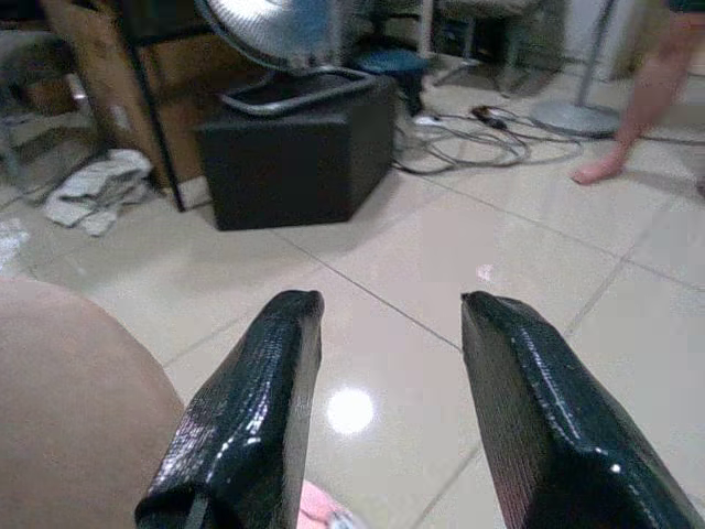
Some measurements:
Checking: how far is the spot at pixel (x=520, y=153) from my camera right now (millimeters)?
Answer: 1531 millimeters.
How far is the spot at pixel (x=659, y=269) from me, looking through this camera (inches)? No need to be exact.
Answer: 42 inches.
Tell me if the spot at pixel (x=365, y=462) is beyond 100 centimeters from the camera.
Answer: Nope.
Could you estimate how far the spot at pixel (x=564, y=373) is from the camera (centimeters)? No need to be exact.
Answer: 6 centimeters.
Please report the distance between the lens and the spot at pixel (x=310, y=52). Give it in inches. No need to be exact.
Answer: 42 inches.
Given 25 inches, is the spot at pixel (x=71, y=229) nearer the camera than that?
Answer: Nope.
